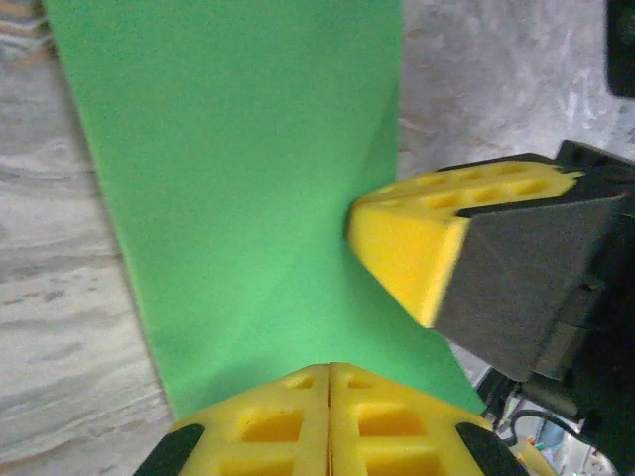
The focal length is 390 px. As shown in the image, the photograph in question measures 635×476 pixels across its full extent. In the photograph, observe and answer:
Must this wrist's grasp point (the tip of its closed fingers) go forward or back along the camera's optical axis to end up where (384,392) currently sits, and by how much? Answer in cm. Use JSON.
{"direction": "back", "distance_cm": 1.9}

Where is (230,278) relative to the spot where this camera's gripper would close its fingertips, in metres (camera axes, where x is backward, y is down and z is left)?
(-0.008, -0.025, 0.025)

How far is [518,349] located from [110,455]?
0.109 meters

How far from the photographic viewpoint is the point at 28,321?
0.227 ft

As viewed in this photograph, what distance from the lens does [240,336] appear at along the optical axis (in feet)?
0.357

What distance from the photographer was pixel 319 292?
129mm

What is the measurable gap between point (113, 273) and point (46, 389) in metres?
0.025

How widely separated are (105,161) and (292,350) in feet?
0.269

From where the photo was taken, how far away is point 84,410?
0.082 metres

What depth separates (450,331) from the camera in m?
0.112

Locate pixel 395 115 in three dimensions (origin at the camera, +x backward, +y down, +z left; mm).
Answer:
(-134, -42, -25)

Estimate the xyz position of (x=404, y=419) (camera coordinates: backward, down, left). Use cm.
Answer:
(-7.1, 3.3, -1.5)

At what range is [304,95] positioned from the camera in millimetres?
102

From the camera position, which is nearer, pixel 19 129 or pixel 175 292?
pixel 19 129

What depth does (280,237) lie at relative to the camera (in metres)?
0.110

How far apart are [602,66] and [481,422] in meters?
0.398

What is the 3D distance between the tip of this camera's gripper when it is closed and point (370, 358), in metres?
0.079

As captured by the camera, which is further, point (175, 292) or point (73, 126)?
point (175, 292)

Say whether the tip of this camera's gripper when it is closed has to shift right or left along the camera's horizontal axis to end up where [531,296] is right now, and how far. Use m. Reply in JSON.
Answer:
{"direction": "right", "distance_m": 0.055}

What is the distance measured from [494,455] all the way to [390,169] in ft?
0.335

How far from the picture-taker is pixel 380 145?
132mm

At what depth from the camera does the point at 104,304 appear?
7.9cm

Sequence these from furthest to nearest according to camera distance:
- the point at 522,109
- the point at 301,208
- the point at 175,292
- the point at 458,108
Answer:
1. the point at 522,109
2. the point at 458,108
3. the point at 301,208
4. the point at 175,292

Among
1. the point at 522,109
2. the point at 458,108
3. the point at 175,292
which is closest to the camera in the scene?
the point at 175,292

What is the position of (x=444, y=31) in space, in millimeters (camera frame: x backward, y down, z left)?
(-142, -76, -45)

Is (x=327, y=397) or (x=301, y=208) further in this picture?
(x=301, y=208)

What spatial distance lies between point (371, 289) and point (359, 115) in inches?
2.65
